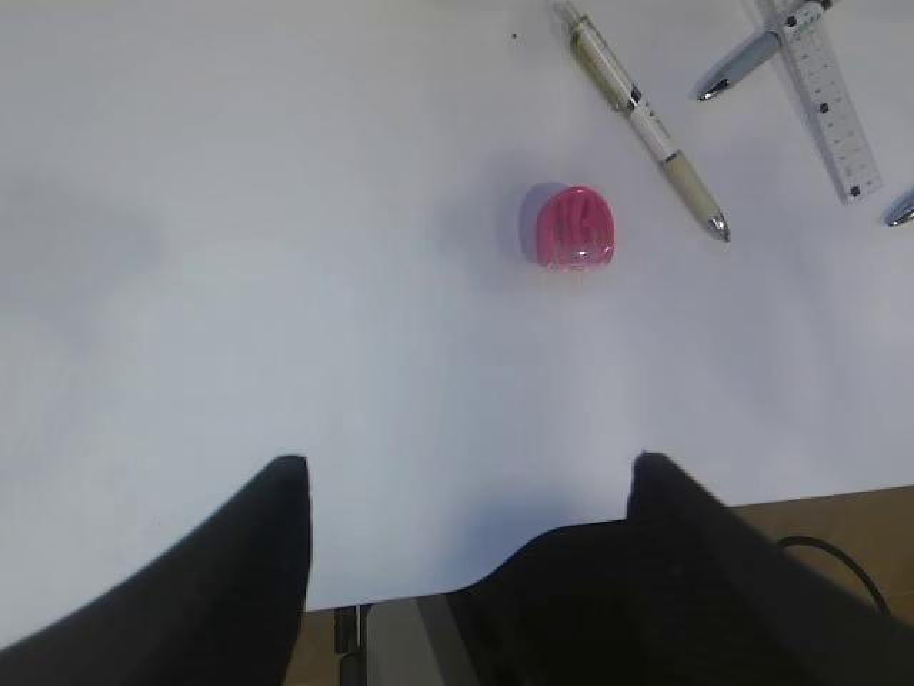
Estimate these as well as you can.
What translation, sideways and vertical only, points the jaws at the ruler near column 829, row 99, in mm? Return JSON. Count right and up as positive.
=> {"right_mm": 200, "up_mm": 46}
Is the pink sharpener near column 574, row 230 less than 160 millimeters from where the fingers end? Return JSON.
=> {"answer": false}
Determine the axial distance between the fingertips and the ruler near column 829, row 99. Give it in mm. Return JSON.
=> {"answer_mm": 309}
